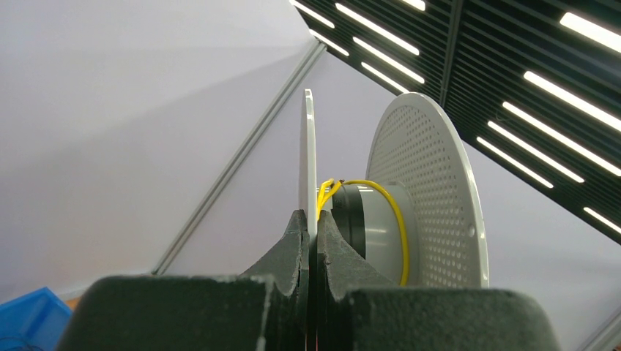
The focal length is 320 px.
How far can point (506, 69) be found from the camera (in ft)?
8.736

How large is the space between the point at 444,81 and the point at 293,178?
9.703 ft

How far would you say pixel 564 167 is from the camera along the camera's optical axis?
316.7cm

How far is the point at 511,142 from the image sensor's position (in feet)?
11.410

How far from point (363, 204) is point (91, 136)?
63.7 centimetres

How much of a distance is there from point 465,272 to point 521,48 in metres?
2.918

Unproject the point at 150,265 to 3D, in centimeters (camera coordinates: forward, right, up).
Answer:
(105.5, -55.6, -29.4)

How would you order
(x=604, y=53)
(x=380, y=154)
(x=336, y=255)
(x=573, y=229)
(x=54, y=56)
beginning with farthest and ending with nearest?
(x=604, y=53) → (x=573, y=229) → (x=54, y=56) → (x=380, y=154) → (x=336, y=255)

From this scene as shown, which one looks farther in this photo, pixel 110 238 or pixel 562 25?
pixel 562 25

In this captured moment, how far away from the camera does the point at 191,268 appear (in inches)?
42.28

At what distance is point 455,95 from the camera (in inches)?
137.38

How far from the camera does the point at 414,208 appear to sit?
169mm

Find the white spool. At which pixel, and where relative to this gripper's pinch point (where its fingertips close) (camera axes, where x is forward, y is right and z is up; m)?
(425, 190), offset (0.007, 0.055, 0.011)

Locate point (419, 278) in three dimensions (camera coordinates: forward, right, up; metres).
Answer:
(0.162, 0.053, -0.051)

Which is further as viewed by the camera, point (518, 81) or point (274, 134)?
point (518, 81)

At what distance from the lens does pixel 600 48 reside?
6.506 feet

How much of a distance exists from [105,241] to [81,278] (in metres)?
0.122

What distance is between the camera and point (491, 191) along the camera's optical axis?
0.852 metres
